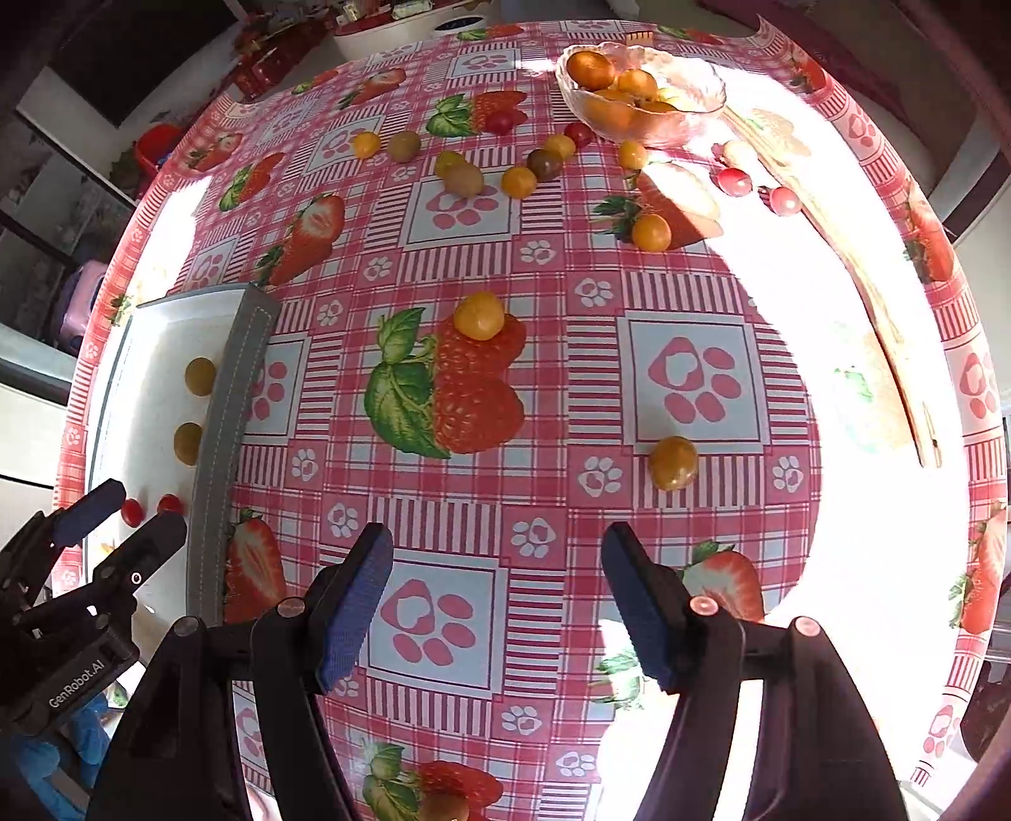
1. Which way should the camera turn, right or left, for the small red fruit at (735, 184) to leave the frame before whatever is at the centre of the current view does?
left
2. From the camera's viewpoint, would 'go right of the yellow tomato at (479, 317)' be a good hint for finding the small red fruit at (735, 184)?
yes
